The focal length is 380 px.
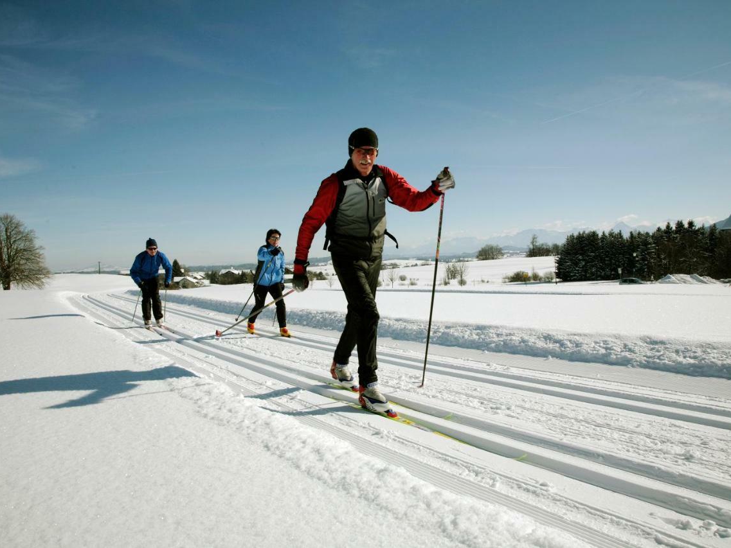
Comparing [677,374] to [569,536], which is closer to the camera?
[569,536]

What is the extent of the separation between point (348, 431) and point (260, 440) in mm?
645

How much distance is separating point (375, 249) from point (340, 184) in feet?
2.13

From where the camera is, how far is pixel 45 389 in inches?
119

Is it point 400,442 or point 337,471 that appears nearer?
point 337,471

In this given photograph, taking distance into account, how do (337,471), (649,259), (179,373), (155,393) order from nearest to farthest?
(337,471) → (155,393) → (179,373) → (649,259)

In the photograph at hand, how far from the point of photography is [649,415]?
2830 millimetres

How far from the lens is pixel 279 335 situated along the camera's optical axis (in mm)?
6786

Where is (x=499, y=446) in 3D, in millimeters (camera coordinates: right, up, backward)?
(821, -1060, -2331)

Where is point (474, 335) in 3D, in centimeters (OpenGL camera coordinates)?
(161, -90, -558)

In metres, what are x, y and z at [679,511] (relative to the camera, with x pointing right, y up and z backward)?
(1.44, -1.09, -1.76)

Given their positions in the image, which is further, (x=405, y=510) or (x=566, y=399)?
(x=566, y=399)

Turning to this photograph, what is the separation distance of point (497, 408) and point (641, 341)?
263 centimetres

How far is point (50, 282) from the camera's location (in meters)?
44.1

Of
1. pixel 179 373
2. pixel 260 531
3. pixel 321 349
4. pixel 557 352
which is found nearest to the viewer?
pixel 260 531

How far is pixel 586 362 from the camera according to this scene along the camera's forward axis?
14.3 ft

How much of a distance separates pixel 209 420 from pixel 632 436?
2735mm

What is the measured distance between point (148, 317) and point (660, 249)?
5945cm

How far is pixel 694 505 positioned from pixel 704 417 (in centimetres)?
134

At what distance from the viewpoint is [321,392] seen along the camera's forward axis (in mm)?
3467

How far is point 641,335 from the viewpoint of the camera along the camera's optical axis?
454 cm

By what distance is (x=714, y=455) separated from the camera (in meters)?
2.22

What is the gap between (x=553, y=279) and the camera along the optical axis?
46126 mm
